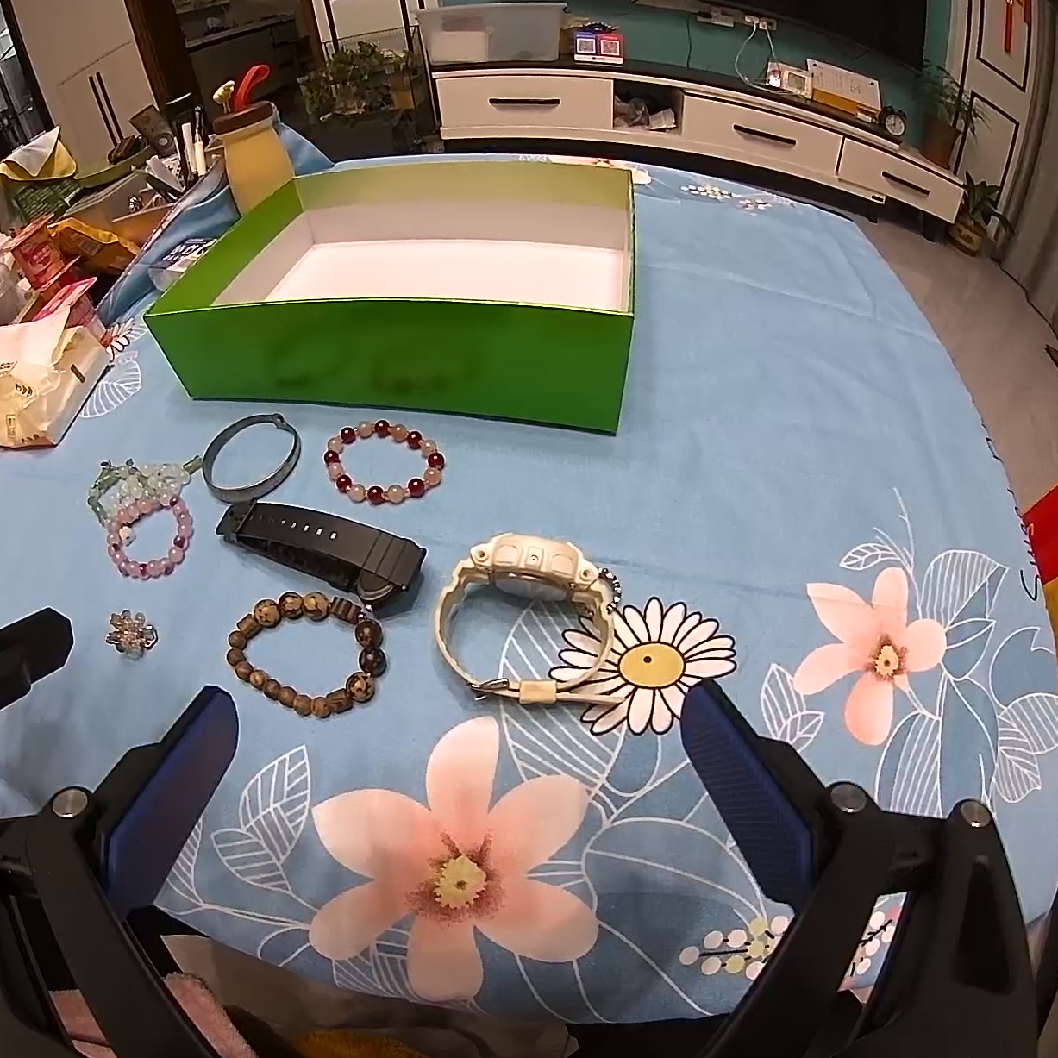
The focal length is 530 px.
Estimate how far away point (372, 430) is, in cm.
28.0
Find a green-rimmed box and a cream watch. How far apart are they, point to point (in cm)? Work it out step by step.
Green-rimmed box: at (510, 331), depth ≈ 22.2 cm
Cream watch: at (539, 568), depth ≈ 18.5 cm
Offset across the image ≈ 10.2 cm
Depth offset = 22.2 - 18.5 = 3.7 cm
Straight-line distance = √(offset across the image² + depth offset²) = √(10.2² + 3.7²) = 10.9 cm
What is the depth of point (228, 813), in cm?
18.1
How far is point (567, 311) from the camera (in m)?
0.206
